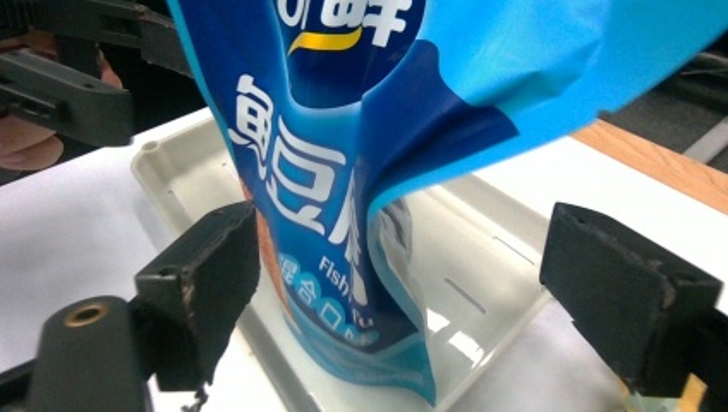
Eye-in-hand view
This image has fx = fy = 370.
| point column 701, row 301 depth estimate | 6.4 centimetres |
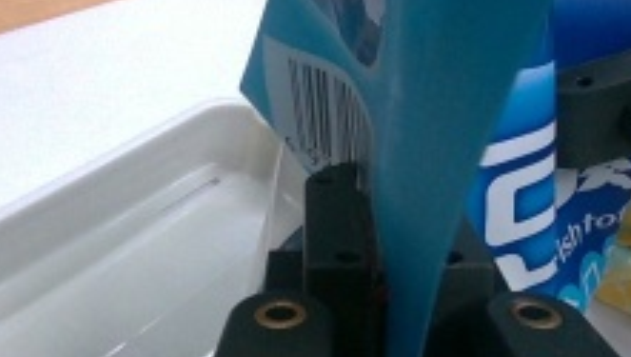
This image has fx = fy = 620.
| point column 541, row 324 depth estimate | 7.2 centimetres |
